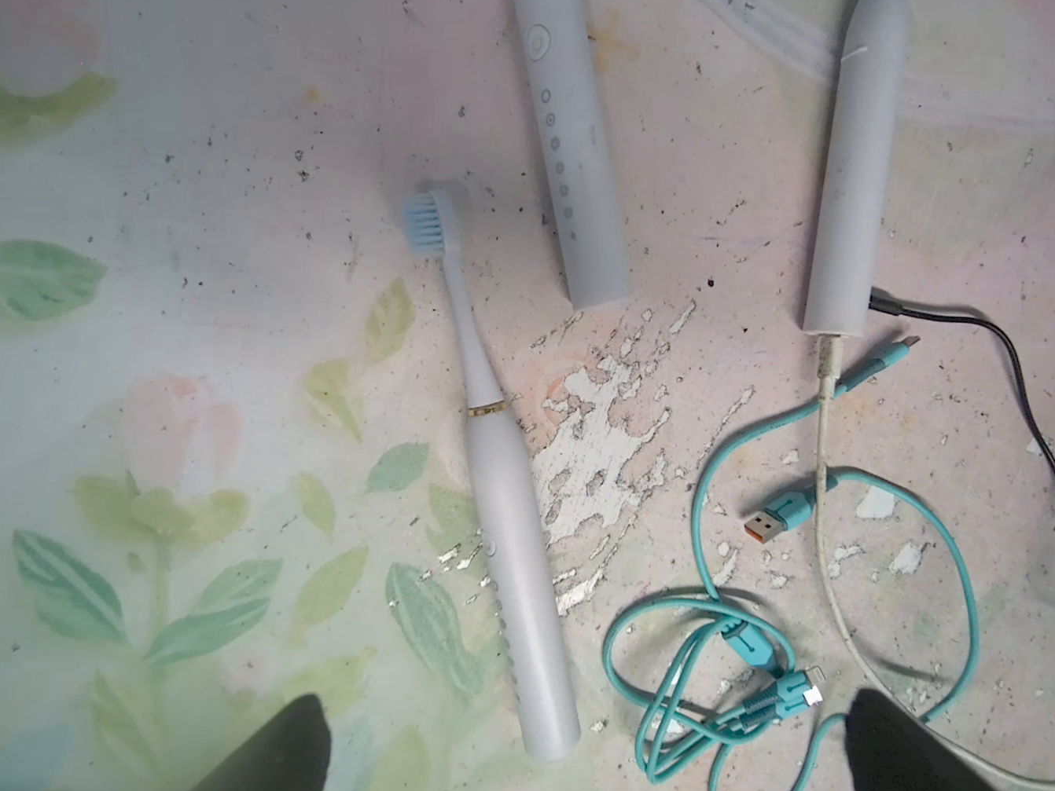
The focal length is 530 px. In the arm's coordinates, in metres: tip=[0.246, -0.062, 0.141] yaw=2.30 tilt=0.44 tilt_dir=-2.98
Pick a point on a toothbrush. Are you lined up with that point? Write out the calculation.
Toothbrush: at (509, 548)
Where the gripper would land: (515, 512)
Error right in the image ≈ -0.002 m
Error up in the image ≈ -0.013 m
Image right, in the arm's axes = (cos(yaw), sin(yaw)) = (cos(2.30), sin(2.30)) = (-0.666, 0.746)
Image up, in the arm's axes = (-sin(yaw), cos(yaw)) = (-0.746, -0.666)
Move = error right × image right + error up × image up = -0.002 × (-0.666, 0.746) + (-0.013) × (-0.746, -0.666) = (0.011, 0.007) m
New position = tip + move = (0.246, -0.062) + (0.011, 0.007) = (0.257, -0.055) m
Length of the move = √(0.011² + 0.007²) = 0.013 m
Lined up (within 0.02 m)? 0.013 < 0.02, so yes
